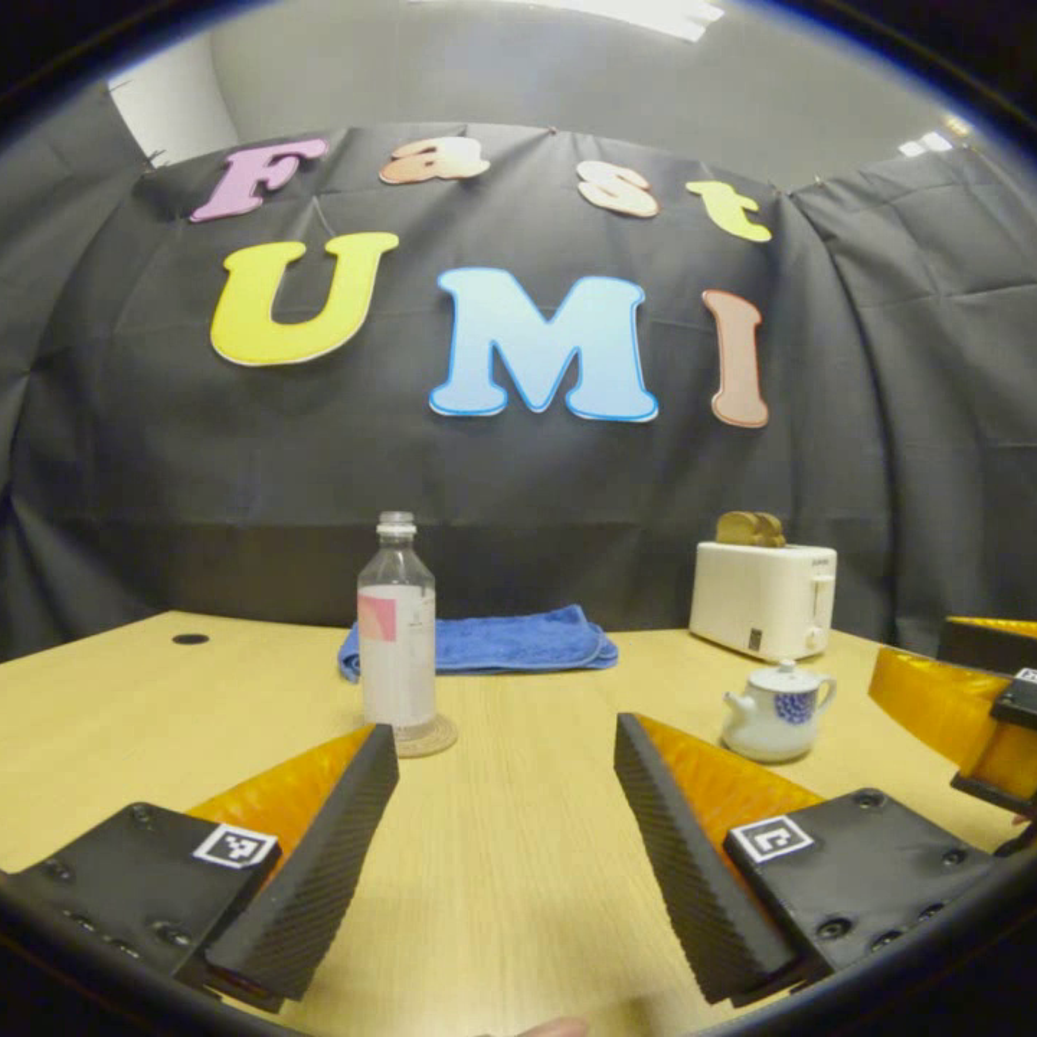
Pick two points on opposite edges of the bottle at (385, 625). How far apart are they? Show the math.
True size ≈ 6.2 cm
Edges: (357, 626), (434, 625)
Size in pixels = √((434 - 357)² + (626 - 625)²) = 77 px
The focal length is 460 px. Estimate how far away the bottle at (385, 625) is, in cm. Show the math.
Depth = focal length × true size / size in pixels = 460 × 6.2 / 77 = 37.0 cm
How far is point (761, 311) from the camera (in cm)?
76.7
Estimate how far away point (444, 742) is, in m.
0.354
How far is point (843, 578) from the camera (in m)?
0.749
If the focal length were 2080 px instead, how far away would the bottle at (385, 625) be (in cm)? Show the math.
Depth = focal length × true size / size in pixels = 2080 × 6.2 / 77 = 167.5 cm
